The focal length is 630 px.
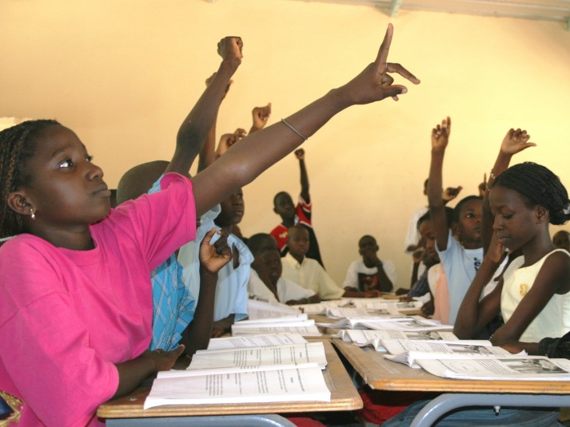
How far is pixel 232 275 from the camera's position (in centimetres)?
253

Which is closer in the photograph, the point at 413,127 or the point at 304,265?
the point at 304,265

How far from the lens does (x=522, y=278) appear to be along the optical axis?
2067 millimetres

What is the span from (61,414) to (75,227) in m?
0.39

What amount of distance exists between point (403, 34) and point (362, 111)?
3.03 feet

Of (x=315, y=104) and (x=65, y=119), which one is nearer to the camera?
(x=315, y=104)

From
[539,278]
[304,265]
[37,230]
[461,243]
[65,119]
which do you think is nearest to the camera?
[37,230]

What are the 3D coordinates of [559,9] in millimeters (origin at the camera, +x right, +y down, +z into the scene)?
(2873, -2144, 6580)

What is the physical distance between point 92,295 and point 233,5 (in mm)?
5558

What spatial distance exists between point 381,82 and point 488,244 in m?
1.49

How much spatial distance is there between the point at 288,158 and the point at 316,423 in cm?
493

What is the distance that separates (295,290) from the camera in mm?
4000

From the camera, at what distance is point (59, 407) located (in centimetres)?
106

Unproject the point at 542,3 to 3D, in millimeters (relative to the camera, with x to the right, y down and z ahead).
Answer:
(2670, -2180, 6513)

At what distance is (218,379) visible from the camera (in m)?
1.22

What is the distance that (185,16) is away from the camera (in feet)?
20.3

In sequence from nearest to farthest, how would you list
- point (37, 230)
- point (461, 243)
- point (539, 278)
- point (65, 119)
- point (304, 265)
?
point (37, 230)
point (539, 278)
point (461, 243)
point (304, 265)
point (65, 119)

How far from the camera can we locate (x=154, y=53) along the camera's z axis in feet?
20.2

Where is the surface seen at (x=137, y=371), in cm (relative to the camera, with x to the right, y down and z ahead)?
(-28, 31, 121)

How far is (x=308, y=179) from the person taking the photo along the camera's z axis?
629cm

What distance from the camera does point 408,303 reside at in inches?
131

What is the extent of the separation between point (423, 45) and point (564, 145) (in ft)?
5.90
